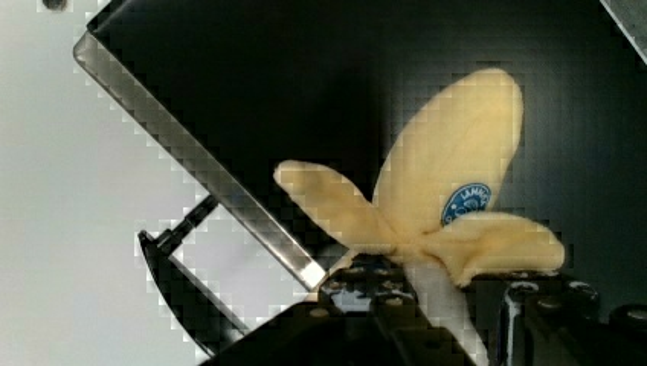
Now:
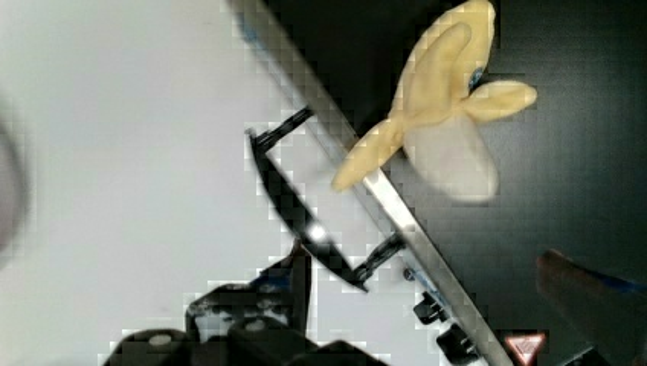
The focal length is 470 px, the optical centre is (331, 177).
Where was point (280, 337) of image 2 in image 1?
on the gripper
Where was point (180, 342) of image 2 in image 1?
on the gripper
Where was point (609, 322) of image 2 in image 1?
on the gripper
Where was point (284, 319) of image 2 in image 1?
on the gripper
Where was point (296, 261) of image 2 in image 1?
on the gripper
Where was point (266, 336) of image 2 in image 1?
on the gripper
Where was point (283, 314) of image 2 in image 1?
on the gripper
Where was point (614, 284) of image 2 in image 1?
on the gripper
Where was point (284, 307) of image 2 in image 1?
on the gripper
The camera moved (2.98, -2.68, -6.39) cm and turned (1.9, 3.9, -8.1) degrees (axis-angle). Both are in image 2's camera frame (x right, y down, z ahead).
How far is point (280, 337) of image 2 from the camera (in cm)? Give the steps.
Match in image 1: it moves with the camera, so can't triangulate
Depth by eye: about 9.6 cm
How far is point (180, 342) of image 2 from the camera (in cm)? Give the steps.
Match in image 1: it moves with the camera, so can't triangulate
Depth by eye: about 9.4 cm
